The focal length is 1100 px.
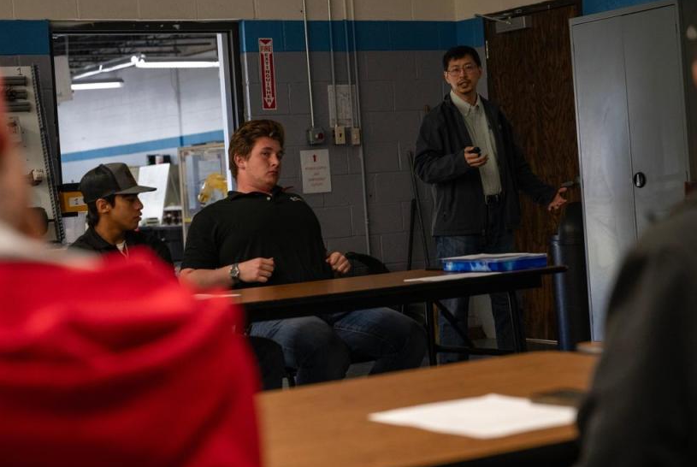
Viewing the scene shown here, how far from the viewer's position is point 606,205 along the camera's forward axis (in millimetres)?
6009

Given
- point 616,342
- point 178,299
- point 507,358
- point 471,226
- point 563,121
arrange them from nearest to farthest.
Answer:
point 178,299 → point 616,342 → point 507,358 → point 471,226 → point 563,121

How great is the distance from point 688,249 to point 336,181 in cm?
604

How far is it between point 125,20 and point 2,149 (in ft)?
19.0

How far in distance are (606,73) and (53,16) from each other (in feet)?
10.2

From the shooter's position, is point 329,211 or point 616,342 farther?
point 329,211

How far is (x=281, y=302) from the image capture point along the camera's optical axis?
3.30 meters

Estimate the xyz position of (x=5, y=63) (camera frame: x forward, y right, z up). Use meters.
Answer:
(6.11, -1.91, 0.94)

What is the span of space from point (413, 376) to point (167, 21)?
195 inches

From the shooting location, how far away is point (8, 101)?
600cm

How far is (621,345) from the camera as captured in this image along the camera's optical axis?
1.03 m

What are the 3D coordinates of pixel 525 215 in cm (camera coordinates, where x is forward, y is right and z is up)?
(696, 112, 12)

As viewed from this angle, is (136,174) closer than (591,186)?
No

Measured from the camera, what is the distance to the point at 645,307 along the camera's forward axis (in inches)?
39.6

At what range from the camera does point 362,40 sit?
712cm

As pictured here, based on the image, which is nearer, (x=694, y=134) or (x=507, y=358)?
(x=507, y=358)

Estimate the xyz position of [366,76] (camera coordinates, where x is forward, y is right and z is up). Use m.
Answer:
(7.14, 0.12, 1.02)

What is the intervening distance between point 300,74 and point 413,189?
3.49 ft

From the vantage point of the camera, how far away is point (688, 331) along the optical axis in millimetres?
992

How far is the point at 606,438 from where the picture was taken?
1011 millimetres

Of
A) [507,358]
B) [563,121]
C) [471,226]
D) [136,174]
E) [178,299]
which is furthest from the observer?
[136,174]

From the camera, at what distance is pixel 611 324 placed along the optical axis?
1066 millimetres

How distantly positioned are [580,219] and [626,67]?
931mm
